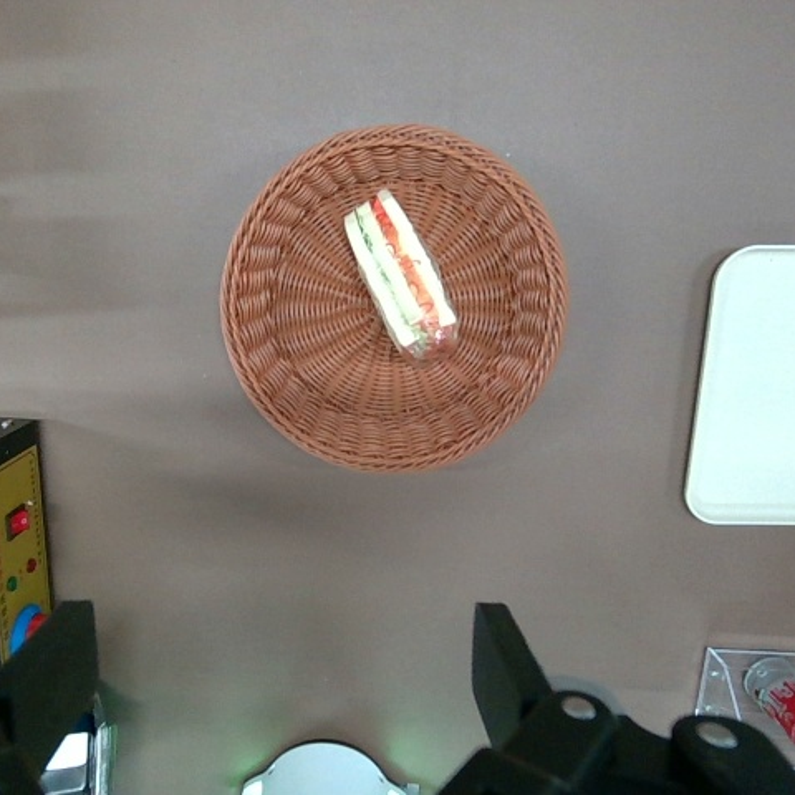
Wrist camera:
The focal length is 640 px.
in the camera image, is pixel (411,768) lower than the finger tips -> Yes.
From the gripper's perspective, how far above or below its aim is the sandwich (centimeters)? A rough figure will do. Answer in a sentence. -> Offset is 10 centimeters up.
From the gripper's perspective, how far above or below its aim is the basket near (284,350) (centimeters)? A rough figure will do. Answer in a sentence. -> Offset is 3 centimeters up.
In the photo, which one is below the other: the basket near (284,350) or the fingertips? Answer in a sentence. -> The fingertips appear below the basket near (284,350) in the photo.
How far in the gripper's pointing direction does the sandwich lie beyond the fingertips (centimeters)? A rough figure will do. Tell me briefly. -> Around 35 centimeters to go.
